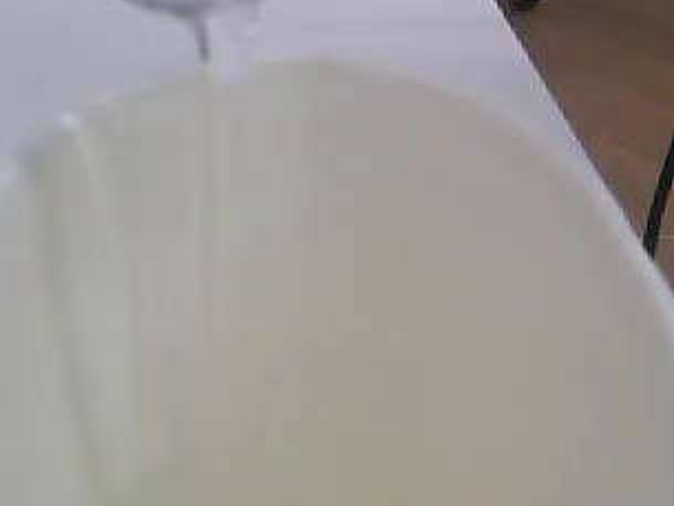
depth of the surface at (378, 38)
approx. 14.5 in
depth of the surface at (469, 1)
approx. 15.4 in
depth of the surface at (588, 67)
approx. 63.6 in
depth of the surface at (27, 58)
approx. 13.7 in
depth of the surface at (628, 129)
approx. 59.5 in
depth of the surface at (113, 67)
approx. 13.8 in
